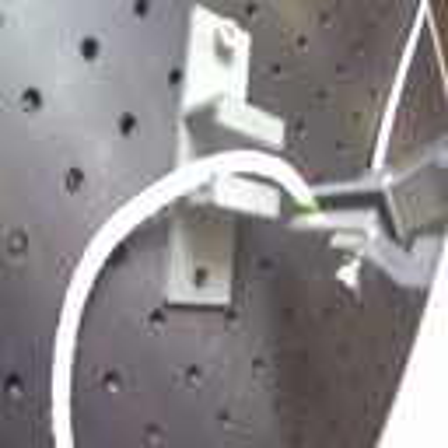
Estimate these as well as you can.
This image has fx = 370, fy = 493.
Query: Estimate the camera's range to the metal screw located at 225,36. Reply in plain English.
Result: In this image, the depth of the metal screw located at 225,36 is roughly 13.9 centimeters.
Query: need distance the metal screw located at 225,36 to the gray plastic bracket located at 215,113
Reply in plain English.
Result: The distance of the metal screw located at 225,36 from the gray plastic bracket located at 215,113 is about 3.6 centimeters.
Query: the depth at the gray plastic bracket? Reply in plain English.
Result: The distance between the lens and the gray plastic bracket is 11.8 centimeters.
